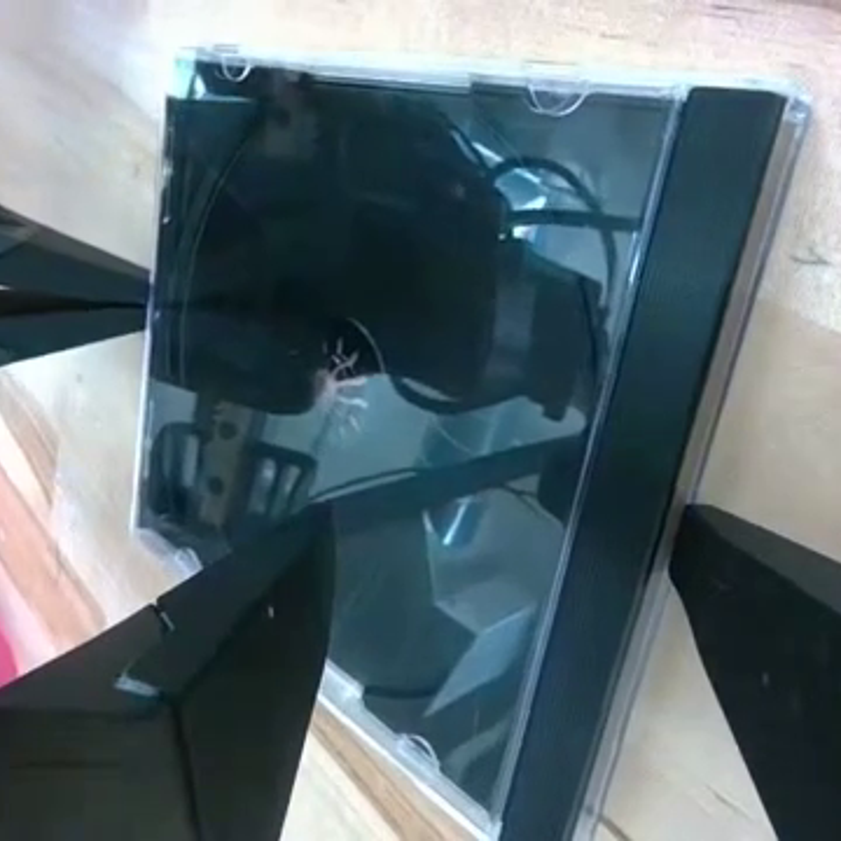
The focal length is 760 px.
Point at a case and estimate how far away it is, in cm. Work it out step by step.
Pixel: (461, 244)
Edges: (425, 786), (490, 67)
Apparent size = √((490 - 425)² + (786 - 67)²) = 722 px
Real size ≈ 12.5 cm
Depth = focal length · real size / apparent size = 760 · 12.5 / 722 = 13.2 cm
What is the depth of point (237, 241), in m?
0.163
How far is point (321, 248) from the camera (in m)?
0.145
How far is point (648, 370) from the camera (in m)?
0.103
